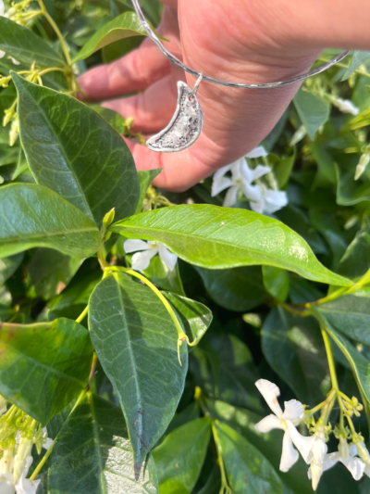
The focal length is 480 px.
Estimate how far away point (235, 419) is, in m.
0.19
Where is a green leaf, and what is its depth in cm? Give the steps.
Location: (228, 239)
Edge pixels: (117, 222), (350, 282)
Span in pixels = sqrt((350 - 117)^2 + (282 - 222)^2) = 241 px
True span: about 6.1 cm
Depth = focal length * true span / span in pixels = 480 * 6.1 / 241 = 12.1 cm
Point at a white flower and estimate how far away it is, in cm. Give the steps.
Location: (285, 425)
Edge pixels: (265, 379), (306, 462)
Span in pixels = sqrt((306 - 265)^2 + (462 - 379)^2) = 93 px
True span: about 3.0 cm
Depth = focal length * true span / span in pixels = 480 * 3.0 / 93 = 15.5 cm
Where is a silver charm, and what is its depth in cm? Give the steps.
Location: (180, 123)
Edge pixels: (166, 152), (202, 76)
Span in pixels = sqrt((202 - 166)^2 + (152 - 76)^2) = 84 px
True span: about 2.7 cm
Depth = focal length * true span / span in pixels = 480 * 2.7 / 84 = 15.4 cm
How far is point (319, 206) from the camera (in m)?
0.23
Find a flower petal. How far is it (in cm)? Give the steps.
Location: (288, 453)
Edge pixels: (287, 471), (289, 433)
Span in pixels = sqrt((289 - 287)^2 + (471 - 433)^2) = 38 px
True span: about 1.2 cm
Depth = focal length * true span / span in pixels = 480 * 1.2 / 38 = 15.2 cm
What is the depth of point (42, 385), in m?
0.12
